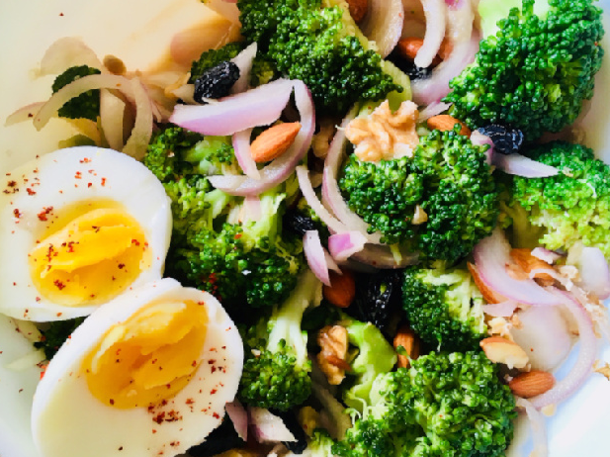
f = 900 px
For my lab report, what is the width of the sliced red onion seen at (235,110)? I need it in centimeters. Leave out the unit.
0.9
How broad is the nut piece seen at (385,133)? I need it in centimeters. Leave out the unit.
1.7
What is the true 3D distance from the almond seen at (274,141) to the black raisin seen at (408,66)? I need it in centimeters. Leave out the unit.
4.6
